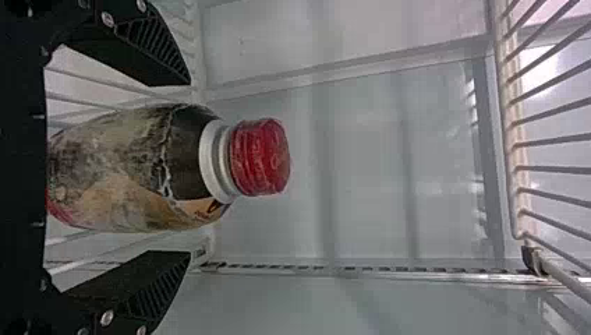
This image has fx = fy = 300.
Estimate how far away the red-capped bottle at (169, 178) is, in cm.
15.0
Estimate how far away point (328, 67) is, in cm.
29.3
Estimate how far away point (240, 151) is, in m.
0.135
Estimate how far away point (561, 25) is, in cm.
23.4
